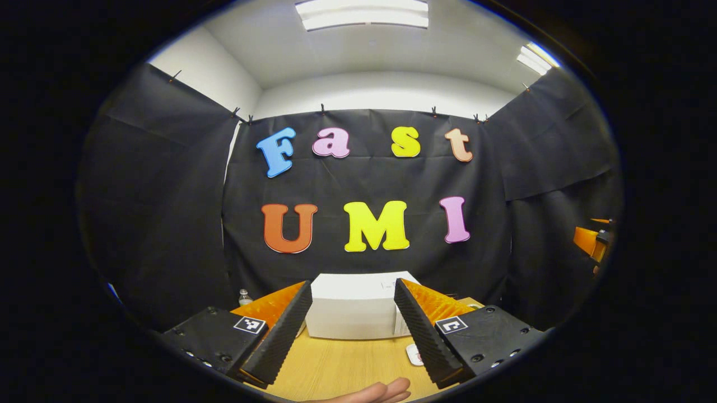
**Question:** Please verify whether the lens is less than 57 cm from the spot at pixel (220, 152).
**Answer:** Nope

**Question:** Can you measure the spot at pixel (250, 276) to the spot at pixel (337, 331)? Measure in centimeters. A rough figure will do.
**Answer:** 60 cm or so.

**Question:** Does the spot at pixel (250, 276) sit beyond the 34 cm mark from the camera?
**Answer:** Yep

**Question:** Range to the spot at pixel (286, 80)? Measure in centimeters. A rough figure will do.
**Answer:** Maybe 163 cm.

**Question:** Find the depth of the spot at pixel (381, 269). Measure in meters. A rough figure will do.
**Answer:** About 0.84 m from the camera.

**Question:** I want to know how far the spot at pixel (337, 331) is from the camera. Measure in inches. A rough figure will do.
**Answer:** 18 in, roughly.

